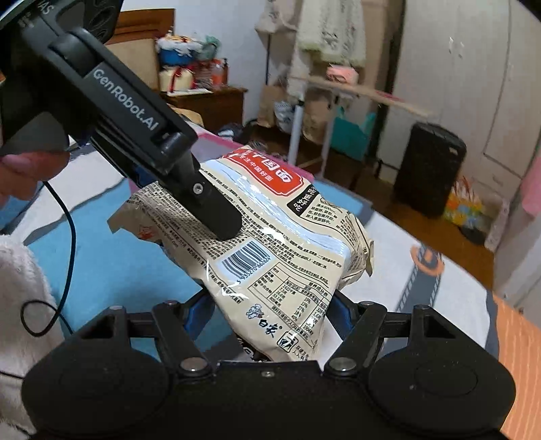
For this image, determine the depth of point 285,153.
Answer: 66.4 inches.
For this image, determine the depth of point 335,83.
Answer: 34.4 inches.
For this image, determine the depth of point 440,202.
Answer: 48.9 inches.
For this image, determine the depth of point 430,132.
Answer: 42.6 inches.
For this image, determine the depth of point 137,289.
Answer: 13.2 inches.
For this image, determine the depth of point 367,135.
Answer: 55.1 inches.
